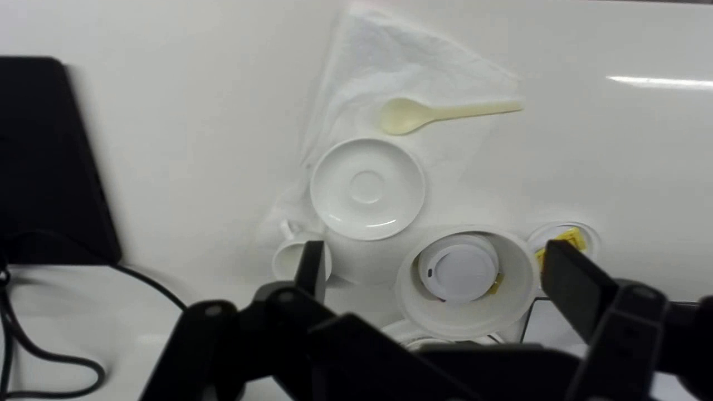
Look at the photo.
From the viewpoint of this photo, the bowl located at x=518, y=257 is 444mm away.
Looking through the camera, the spot at pixel x=351, y=116 is about 405mm away.
The estimated depth of the spot at pixel x=284, y=221 from the camera is 454mm.
The spot at pixel x=38, y=156 sits 410mm from the camera.
As the crow flies, the spot at pixel x=38, y=156 to the bowl located at x=518, y=257 is 506mm.
